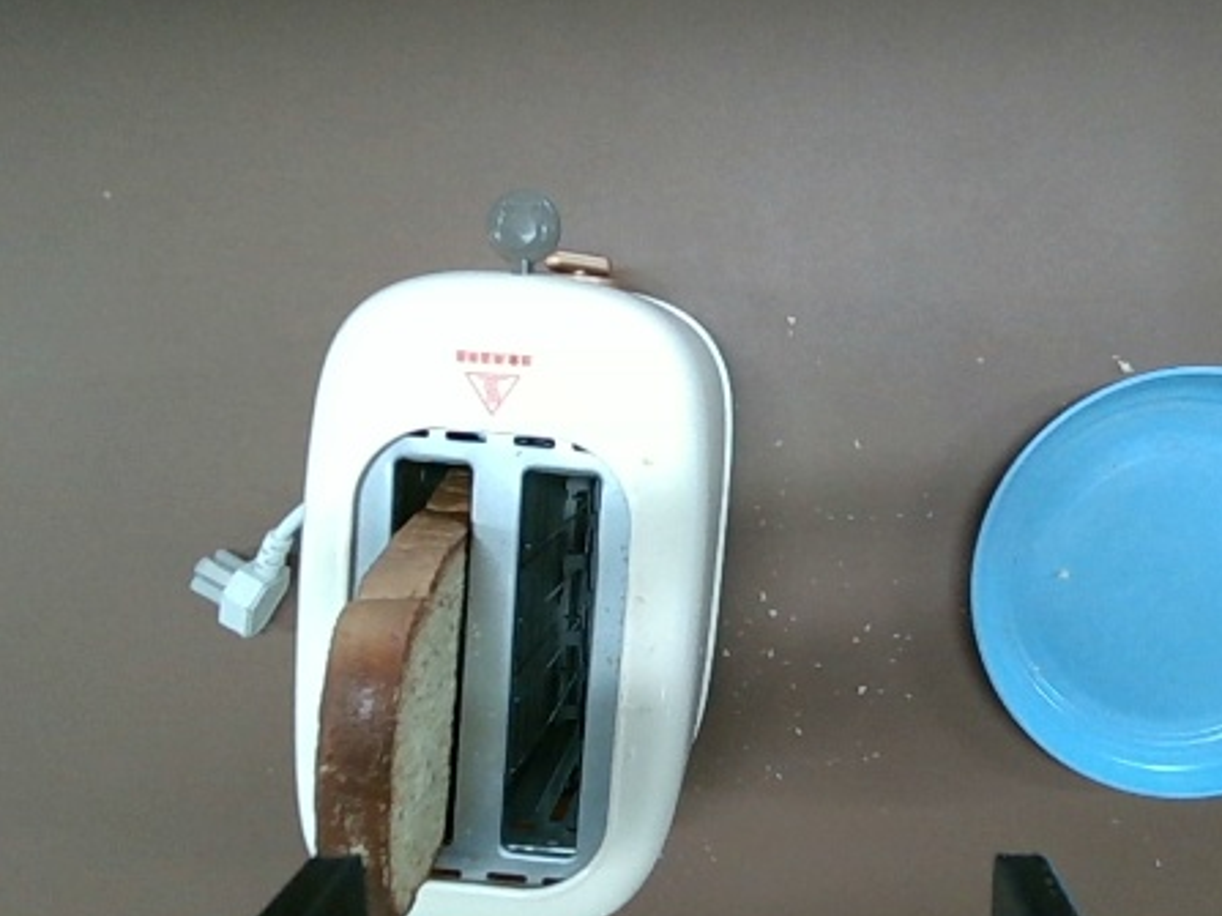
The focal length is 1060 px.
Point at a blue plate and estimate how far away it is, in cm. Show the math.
Position in the image: (1193, 567)
Edge pixels: (1191, 370), (1191, 794)
Size in the image = 794 - 370 = 424 px
Real size ≈ 19.5 cm
Depth = focal length × real size / size in the image = 1060 × 19.5 / 424 = 48.8 cm
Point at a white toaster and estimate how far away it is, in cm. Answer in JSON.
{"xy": [572, 389], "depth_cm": 32.9}
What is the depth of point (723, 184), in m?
0.481
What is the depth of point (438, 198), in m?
0.482
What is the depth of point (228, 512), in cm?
49.8
